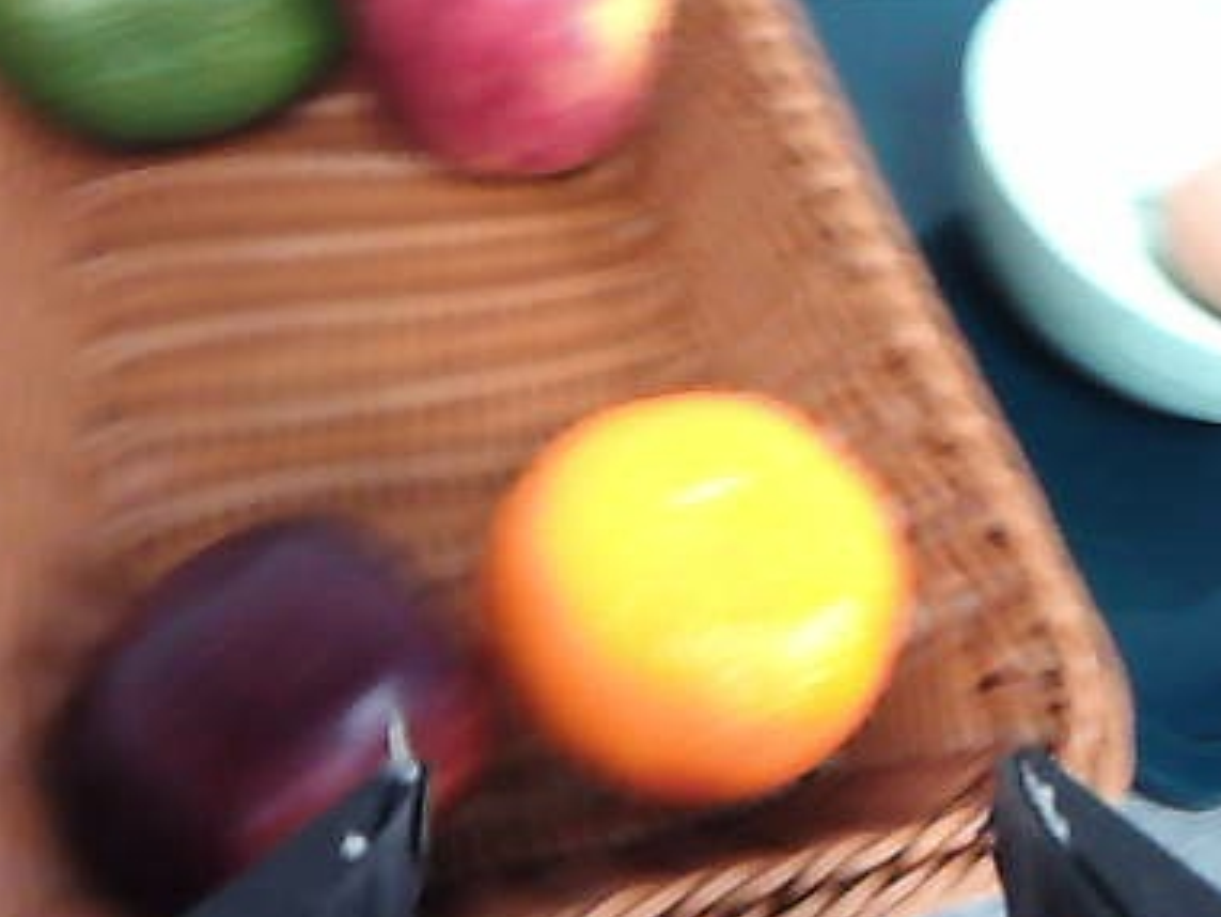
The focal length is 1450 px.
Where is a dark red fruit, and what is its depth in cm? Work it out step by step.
Pixel: (232, 710)
Opposite edges: (55, 783), (442, 629)
Span in the image = sqrt((442 - 55)**2 + (783 - 629)**2) = 417 px
True span ~ 6.3 cm
Depth = focal length * true span / span in the image = 1450 * 6.3 / 417 = 21.9 cm
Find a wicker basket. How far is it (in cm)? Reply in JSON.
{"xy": [126, 357], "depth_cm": 31.4}
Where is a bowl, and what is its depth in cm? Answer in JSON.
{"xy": [1123, 68], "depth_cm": 40.3}
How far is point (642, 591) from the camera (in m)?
0.244
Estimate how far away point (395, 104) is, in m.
0.344
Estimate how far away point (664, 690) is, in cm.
24.2
